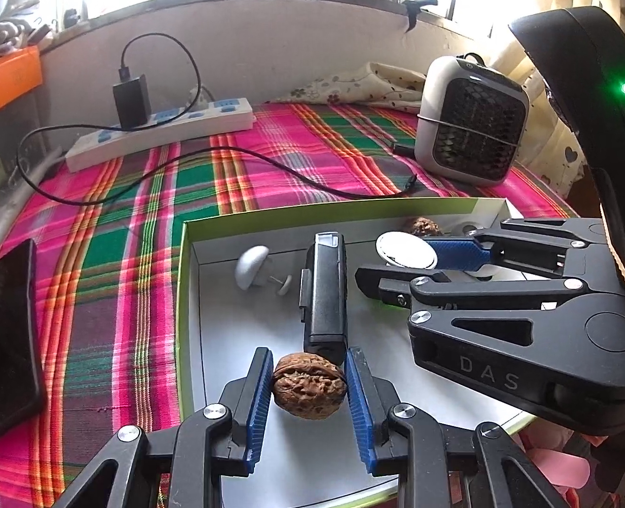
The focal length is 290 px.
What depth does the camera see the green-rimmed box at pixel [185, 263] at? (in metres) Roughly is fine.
0.13
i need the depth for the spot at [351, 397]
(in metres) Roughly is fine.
0.09
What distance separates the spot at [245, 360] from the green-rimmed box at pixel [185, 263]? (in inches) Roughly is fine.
2
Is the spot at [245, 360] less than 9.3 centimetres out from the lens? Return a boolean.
false
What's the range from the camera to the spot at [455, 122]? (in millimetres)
237
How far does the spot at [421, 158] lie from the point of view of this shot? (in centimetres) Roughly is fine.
28
